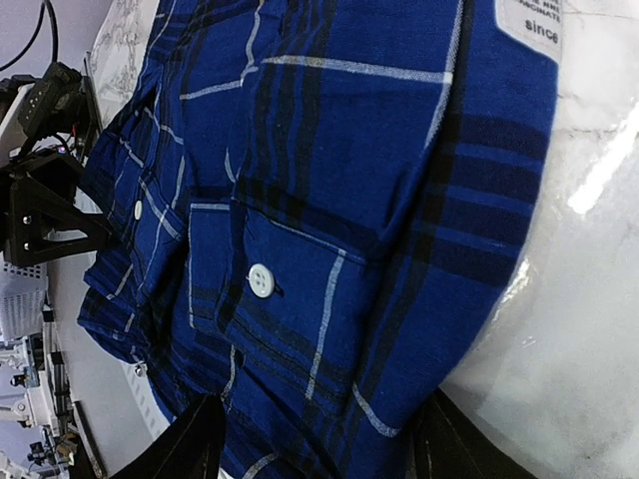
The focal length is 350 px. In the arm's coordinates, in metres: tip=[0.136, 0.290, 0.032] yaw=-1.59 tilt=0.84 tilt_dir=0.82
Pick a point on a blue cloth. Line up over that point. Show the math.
Blue cloth: pixel (283, 139)
Going straight down, the gripper lands at: (332, 402)
Offset right in the picture ≈ -0.011 m
Offset up in the picture ≈ 0.083 m
Picture right, in the arm's axes = (cos(yaw), sin(yaw)) = (cos(-1.59), sin(-1.59)) = (-0.019, -1.000)
Picture up, in the arm's axes = (-sin(yaw), cos(yaw)) = (1.000, -0.019)
Move = offset right × picture right + offset up × picture up = -0.011 × (-0.019, -1.000) + 0.083 × (1.000, -0.019) = (0.083, 0.009) m
Target = tip + move = (0.136, 0.290) + (0.083, 0.009) = (0.219, 0.299) m
Distance to move = √(0.083² + 0.009²) = 0.083 m
Lined up before moving (within 0.02 m)? 0.083 ≥ 0.02, so no
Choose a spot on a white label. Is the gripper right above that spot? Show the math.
White label: pixel (529, 20)
Going straight down, the gripper lands at: (332, 402)
Offset right in the picture ≈ 0.066 m
Offset up in the picture ≈ 0.104 m
Picture right, in the arm's axes = (cos(yaw), sin(yaw)) = (cos(-1.59), sin(-1.59)) = (-0.019, -1.000)
Picture up, in the arm's axes = (-sin(yaw), cos(yaw)) = (1.000, -0.019)
Move = offset right × picture right + offset up × picture up = 0.066 × (-0.019, -1.000) + 0.104 × (1.000, -0.019) = (0.103, -0.068) m
Target = tip + move = (0.136, 0.290) + (0.103, -0.068) = (0.239, 0.222) m
Distance to move = √(0.103² + (-0.068)²) = 0.123 m
Lined up (within 0.02 m)? 0.123 ≥ 0.02, so no
